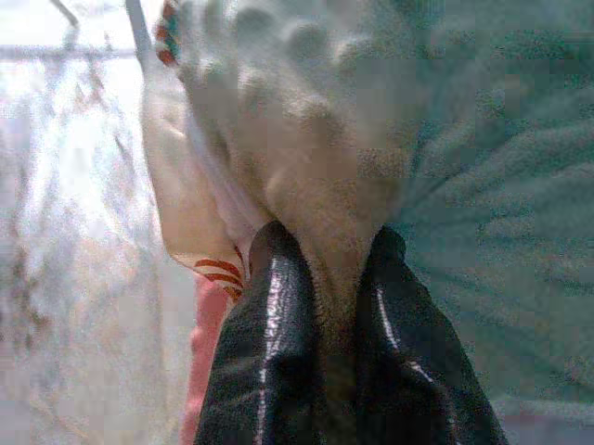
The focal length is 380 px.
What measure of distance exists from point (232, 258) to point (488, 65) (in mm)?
84

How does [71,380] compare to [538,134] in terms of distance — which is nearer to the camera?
[538,134]

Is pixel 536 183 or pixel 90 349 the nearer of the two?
pixel 536 183

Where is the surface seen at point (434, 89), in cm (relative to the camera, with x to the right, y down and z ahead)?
(2.9, -2.9, 8.3)

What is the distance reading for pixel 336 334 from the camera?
67 mm

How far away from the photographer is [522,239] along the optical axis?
0.290ft

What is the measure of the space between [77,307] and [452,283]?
0.55 m

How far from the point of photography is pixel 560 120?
8.6 cm

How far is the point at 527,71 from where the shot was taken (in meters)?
0.08

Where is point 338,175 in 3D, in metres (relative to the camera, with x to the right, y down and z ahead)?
(0.007, -0.008, 0.068)

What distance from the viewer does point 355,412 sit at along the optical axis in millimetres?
67

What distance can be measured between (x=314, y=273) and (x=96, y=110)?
2.609 feet

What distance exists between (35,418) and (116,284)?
0.576ft

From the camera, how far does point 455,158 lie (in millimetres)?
87

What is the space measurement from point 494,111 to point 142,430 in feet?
1.58

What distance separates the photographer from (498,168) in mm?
88

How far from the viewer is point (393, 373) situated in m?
0.06

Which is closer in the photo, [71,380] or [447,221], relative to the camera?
[447,221]

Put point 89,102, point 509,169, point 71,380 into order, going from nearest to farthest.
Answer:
point 509,169
point 71,380
point 89,102

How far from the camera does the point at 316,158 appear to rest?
0.224 feet

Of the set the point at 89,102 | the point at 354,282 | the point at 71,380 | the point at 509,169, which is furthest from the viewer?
the point at 89,102

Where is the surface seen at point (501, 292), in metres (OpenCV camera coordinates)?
(0.047, 0.016, 0.089)

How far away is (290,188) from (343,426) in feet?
0.15
